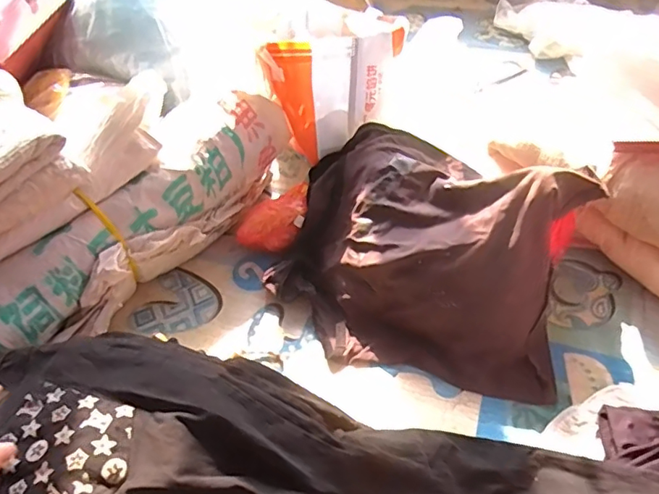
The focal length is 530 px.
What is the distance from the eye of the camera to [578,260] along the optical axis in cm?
87.4

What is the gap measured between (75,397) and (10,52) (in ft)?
2.450

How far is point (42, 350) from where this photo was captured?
1.952 feet

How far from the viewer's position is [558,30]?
129.7 centimetres

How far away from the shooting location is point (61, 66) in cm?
105.5

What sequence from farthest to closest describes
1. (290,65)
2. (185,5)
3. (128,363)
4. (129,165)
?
(185,5)
(290,65)
(129,165)
(128,363)

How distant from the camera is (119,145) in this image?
2.498 feet

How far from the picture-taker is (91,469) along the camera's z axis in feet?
1.605

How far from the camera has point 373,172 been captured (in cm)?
84.9

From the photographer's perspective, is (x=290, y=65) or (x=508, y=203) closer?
(x=508, y=203)

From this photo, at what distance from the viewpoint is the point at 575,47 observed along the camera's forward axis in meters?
1.246

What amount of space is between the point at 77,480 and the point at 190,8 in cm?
94.2

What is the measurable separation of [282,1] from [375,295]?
1001 mm

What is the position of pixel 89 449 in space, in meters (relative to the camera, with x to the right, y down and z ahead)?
(-0.223, 0.188, 0.495)

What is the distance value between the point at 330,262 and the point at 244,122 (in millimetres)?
277

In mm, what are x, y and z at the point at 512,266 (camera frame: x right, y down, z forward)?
(246, 26, 716)

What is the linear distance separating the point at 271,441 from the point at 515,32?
127.7 cm

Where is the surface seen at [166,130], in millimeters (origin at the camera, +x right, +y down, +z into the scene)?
(-246, -176, 802)

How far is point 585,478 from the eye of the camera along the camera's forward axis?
59.8 cm

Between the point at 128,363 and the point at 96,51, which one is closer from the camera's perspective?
the point at 128,363

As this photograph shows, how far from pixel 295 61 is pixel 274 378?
51.9 cm

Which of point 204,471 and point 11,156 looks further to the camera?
point 11,156

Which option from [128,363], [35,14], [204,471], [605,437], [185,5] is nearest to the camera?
[204,471]
